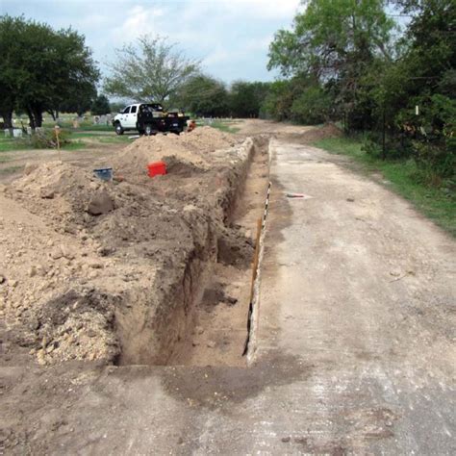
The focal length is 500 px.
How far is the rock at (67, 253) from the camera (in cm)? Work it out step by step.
Edges: (59, 248), (75, 258)
True span ≈ 20.9 cm
Span in the image = √((75 - 59)² + (258 - 248)²) = 19 px
Distance = focal length · true span / span in the image = 500 · 20.9 / 19 = 550.0 cm
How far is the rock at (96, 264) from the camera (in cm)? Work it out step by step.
Edges: (88, 264), (103, 265)
True span ≈ 16.0 cm
Span in the image = √((103 - 88)² + (265 - 264)²) = 15 px
Distance = focal length · true span / span in the image = 500 · 16.0 / 15 = 533.3 cm
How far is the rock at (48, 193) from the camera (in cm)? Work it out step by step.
Edges: (40, 193), (54, 193)
True span ≈ 20.8 cm
Span in the image = 54 - 40 = 14 px
Distance = focal length · true span / span in the image = 500 · 20.8 / 14 = 742.9 cm
